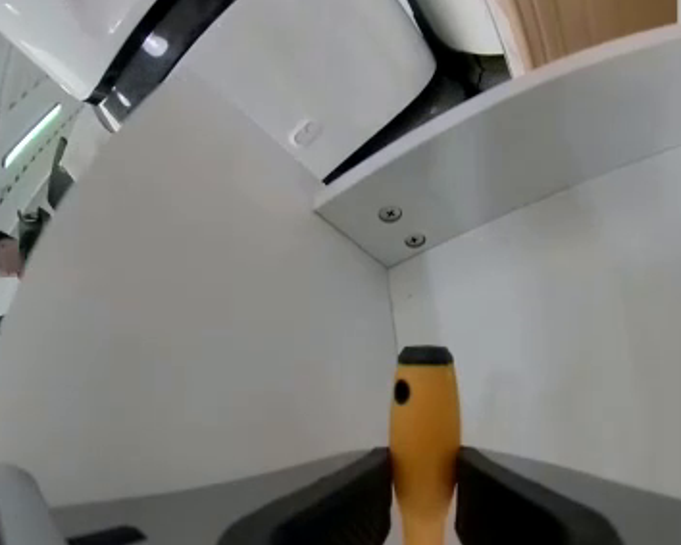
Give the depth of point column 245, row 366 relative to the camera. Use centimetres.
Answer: 12.2 cm.
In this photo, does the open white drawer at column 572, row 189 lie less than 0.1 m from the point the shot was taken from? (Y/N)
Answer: N.
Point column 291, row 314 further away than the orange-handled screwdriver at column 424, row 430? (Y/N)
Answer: Y.
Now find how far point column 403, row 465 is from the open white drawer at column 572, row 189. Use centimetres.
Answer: 19.2 cm.
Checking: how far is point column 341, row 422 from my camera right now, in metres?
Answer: 0.149 m.
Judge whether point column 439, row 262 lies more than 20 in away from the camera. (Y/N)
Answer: N.
